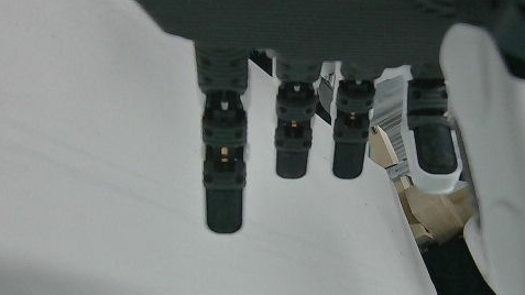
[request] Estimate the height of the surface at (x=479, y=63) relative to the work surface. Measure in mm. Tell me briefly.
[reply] Its height is 313 mm.
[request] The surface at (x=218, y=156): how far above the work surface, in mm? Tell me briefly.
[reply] It's 221 mm up.
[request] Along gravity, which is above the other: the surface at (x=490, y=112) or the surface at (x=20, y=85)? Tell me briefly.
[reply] It's the surface at (x=490, y=112).
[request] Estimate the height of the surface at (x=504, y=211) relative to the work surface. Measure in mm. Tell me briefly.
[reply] It's 306 mm up.
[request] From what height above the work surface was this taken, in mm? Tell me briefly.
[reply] It's 310 mm up.
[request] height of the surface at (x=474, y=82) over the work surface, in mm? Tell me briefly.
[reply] It's 311 mm up.
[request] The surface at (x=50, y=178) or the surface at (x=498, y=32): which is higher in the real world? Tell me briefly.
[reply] The surface at (x=498, y=32) is higher.
